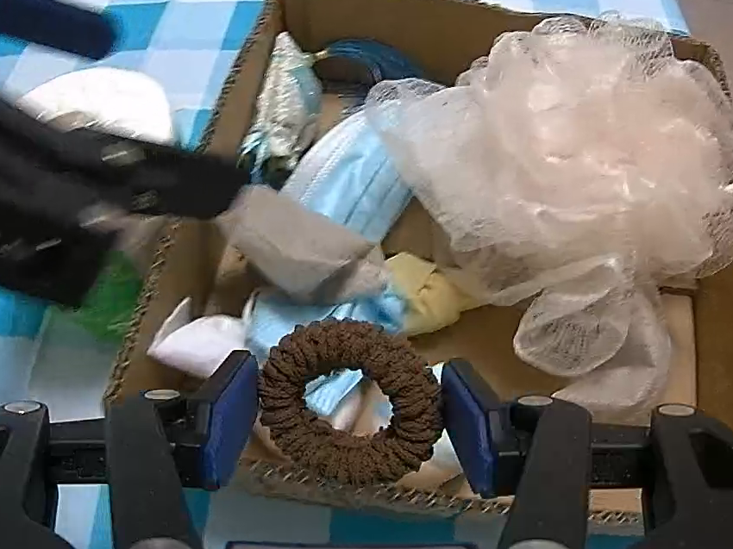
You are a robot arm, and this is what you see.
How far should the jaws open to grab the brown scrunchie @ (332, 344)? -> about 4.3cm
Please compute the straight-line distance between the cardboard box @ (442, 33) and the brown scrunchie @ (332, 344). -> about 24.7cm
